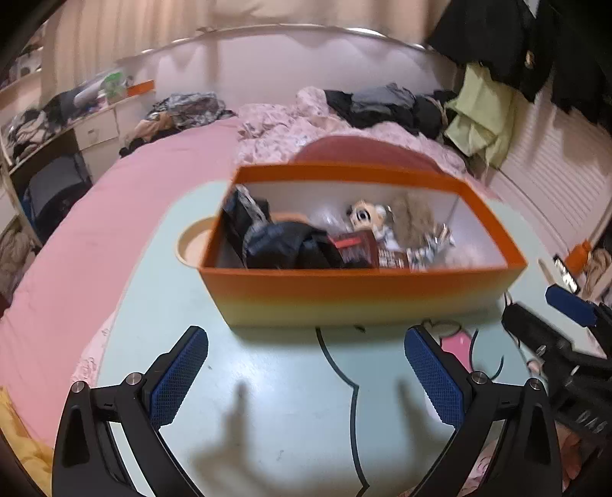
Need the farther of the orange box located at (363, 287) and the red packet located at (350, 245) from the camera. red packet
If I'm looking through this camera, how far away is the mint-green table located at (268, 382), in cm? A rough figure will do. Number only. 14
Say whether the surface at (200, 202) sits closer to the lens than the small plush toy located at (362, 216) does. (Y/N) N
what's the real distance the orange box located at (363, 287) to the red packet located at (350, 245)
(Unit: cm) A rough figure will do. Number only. 5
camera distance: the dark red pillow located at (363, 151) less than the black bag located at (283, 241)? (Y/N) N
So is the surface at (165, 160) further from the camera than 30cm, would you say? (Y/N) Y
